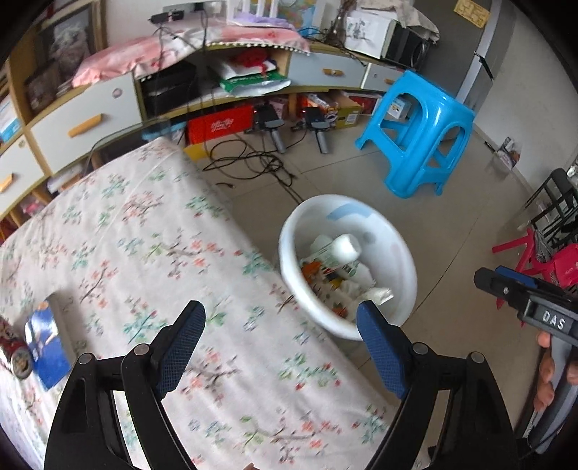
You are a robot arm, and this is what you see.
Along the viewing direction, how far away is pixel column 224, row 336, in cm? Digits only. 17.6
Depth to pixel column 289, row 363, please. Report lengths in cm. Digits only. 17.0
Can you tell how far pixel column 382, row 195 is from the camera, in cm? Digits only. 78.4
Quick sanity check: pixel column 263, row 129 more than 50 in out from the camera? nope
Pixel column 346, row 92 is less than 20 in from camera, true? nope
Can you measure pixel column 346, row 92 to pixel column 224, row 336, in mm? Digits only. 1251
